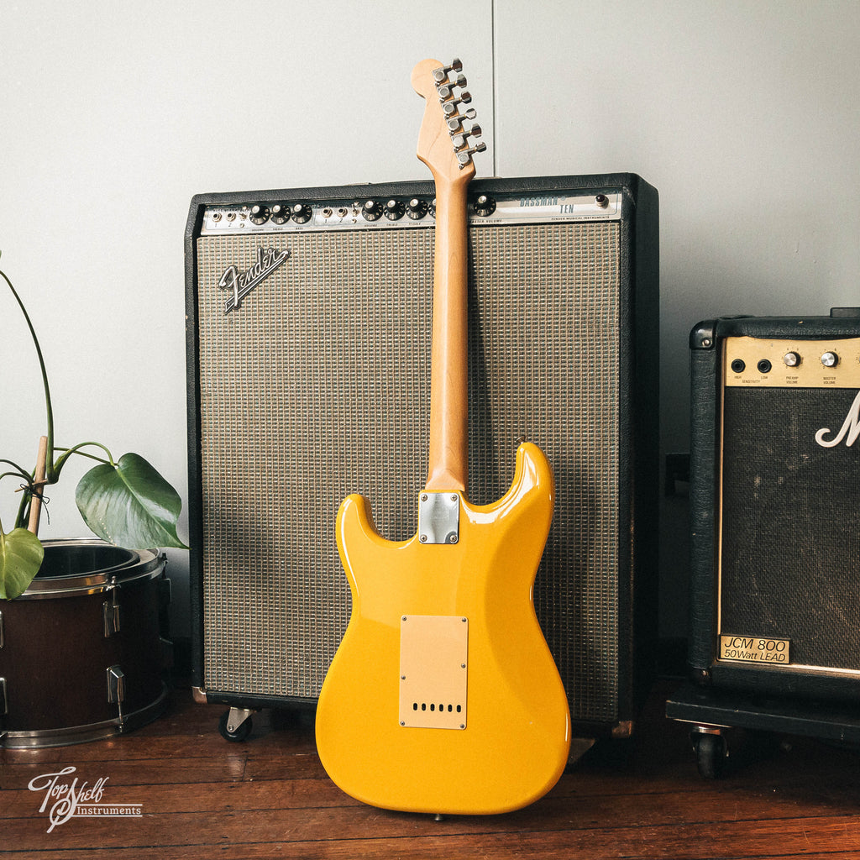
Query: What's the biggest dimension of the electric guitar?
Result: 3.1 ft
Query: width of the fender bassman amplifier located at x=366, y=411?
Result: 2.3 ft
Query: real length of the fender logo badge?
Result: 0.4 ft
